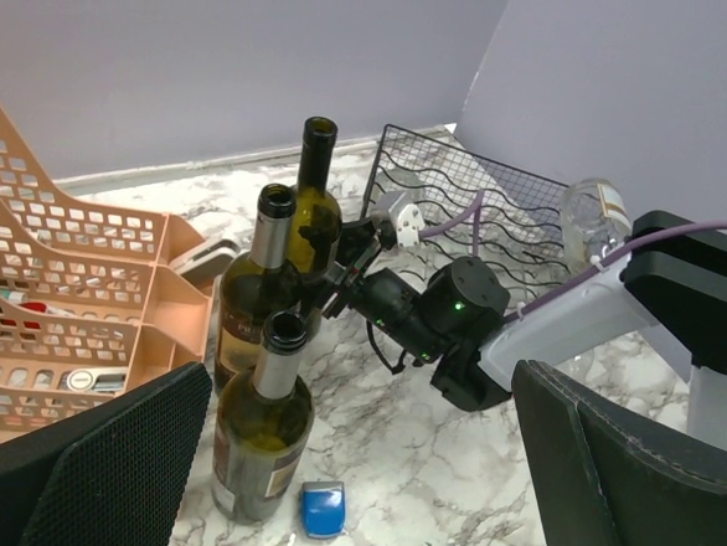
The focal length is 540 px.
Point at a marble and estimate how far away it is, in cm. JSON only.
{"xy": [442, 536], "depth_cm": 57.6}
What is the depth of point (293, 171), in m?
0.88
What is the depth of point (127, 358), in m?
0.57
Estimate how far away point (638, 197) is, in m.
0.87
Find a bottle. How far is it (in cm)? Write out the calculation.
Pixel: (263, 427)
Edge pixels: (217, 411), (313, 421)
Span in pixels = sqrt((313 - 217)**2 + (421 - 411)**2) = 97 px
True span ~ 7.2 cm
Depth = focal length * true span / span in pixels = 540 * 7.2 / 97 = 40.1 cm
